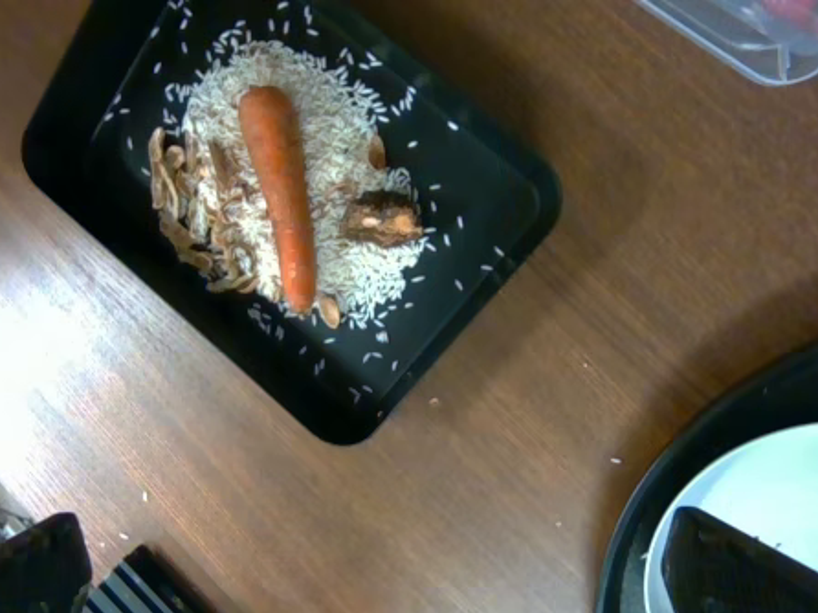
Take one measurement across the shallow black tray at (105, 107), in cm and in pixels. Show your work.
True span: about 19.4 cm
Opposite edges: (163, 297), (387, 43)
Span in the image = sqrt((387 - 163)^2 + (297 - 43)^2) = 339 px
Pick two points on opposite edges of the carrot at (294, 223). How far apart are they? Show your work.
True span: about 11.8 cm
Opposite edges: (260, 87), (313, 299)
Span in the image = sqrt((313 - 260)^2 + (299 - 87)^2) = 219 px
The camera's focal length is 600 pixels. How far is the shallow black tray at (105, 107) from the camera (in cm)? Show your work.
Depth = focal length * true span / span in the image = 600 * 19.4 / 339 = 34.3 cm
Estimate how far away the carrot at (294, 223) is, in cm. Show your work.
Depth = focal length * true span / span in the image = 600 * 11.8 / 219 = 32.3 cm
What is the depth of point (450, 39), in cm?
31.9
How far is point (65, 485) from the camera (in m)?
0.435
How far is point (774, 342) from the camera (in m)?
0.304
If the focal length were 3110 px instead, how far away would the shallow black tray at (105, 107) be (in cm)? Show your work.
Depth = focal length * true span / span in the image = 3110 * 19.4 / 339 = 178.0 cm
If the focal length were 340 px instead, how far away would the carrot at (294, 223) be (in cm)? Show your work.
Depth = focal length * true span / span in the image = 340 * 11.8 / 219 = 18.3 cm
